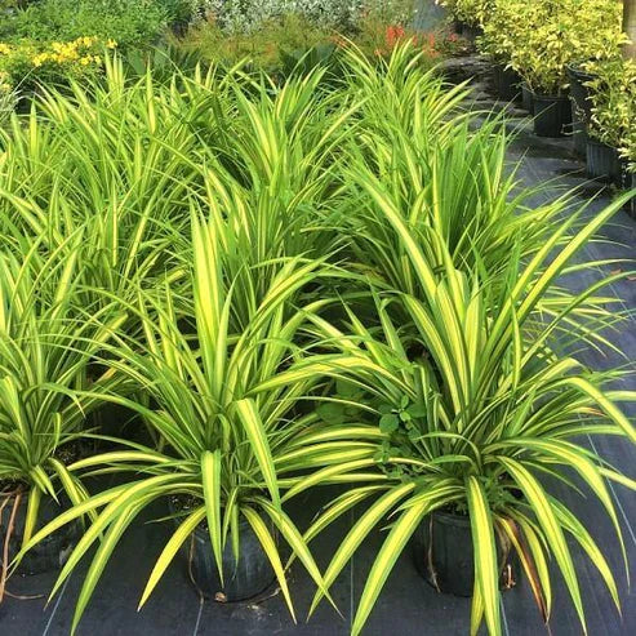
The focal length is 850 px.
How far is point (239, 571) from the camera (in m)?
1.955
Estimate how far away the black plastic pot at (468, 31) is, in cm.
971.1
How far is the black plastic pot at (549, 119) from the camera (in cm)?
571.9
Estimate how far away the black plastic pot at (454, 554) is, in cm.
194.0
